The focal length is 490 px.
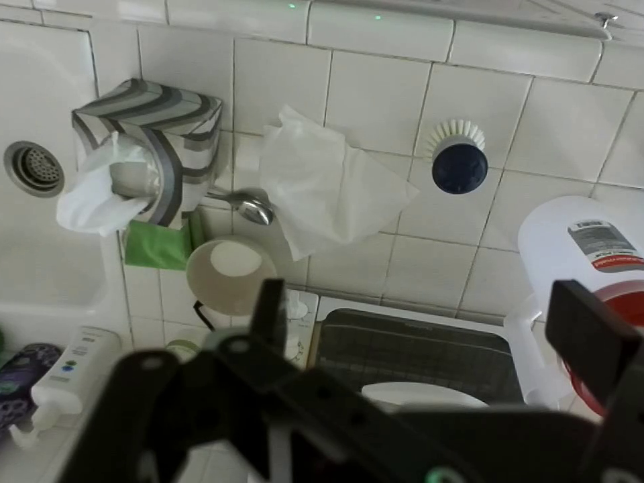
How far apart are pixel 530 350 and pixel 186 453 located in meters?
0.52

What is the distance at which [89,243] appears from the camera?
77.8 cm

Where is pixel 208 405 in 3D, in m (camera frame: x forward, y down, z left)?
(0.113, 0.038, 0.026)

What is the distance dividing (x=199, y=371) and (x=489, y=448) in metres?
0.06

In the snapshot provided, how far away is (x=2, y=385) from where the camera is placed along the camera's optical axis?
2.604ft

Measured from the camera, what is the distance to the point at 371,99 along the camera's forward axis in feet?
1.90

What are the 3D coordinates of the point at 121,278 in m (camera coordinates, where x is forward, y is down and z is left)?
(0.773, 0.058, 0.314)

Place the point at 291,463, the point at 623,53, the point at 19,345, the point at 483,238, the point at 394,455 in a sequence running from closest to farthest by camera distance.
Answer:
1. the point at 394,455
2. the point at 291,463
3. the point at 623,53
4. the point at 483,238
5. the point at 19,345

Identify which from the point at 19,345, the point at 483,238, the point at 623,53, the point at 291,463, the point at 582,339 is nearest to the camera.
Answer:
the point at 291,463

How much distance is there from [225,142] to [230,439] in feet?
1.81

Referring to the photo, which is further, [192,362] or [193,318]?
[193,318]

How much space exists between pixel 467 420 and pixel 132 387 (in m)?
0.07

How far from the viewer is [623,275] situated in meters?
0.45

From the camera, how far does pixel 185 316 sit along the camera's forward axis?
2.622 feet

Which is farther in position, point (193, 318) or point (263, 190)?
point (193, 318)

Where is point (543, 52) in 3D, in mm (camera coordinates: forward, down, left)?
(530, -205, -240)

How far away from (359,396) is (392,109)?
1.738ft

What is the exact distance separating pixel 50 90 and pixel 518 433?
0.73 meters

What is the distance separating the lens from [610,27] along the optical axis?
1.732 feet

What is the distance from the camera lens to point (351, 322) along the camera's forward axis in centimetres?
67.2

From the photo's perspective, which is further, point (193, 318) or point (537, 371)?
point (193, 318)

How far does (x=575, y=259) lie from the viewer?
506 millimetres

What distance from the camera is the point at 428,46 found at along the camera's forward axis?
21.32 inches
